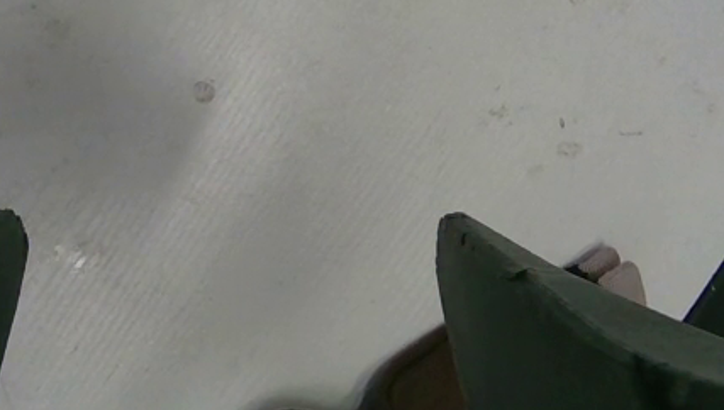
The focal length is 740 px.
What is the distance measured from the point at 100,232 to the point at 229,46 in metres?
0.068

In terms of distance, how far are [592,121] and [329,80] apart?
11.2cm

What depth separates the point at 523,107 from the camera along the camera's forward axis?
0.897ft

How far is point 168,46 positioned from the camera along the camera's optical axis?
206mm

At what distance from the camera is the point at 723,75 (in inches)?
12.43

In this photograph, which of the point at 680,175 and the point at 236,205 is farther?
the point at 680,175

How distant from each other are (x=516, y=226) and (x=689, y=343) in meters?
0.199

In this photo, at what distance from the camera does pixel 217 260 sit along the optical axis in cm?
23.4

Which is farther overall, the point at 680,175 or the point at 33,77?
the point at 680,175

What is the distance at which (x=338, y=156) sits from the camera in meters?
0.244

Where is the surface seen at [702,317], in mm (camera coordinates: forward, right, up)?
(354, 148, -49)

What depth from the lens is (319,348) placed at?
263mm

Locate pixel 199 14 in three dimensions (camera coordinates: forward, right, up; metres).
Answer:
(0.208, -0.048, 0.056)

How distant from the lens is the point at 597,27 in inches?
10.98

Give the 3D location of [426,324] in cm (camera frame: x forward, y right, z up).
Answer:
(28.2, 2.2, -4.3)

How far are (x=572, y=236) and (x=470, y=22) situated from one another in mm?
99

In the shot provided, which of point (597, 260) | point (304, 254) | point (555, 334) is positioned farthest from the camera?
point (597, 260)

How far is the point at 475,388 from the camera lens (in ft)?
0.422

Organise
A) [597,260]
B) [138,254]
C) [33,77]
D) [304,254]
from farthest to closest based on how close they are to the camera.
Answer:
1. [597,260]
2. [304,254]
3. [138,254]
4. [33,77]

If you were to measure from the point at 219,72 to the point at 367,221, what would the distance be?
0.075 meters

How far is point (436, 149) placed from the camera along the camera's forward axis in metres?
0.261

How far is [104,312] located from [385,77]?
0.118 metres

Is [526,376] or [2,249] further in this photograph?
[2,249]
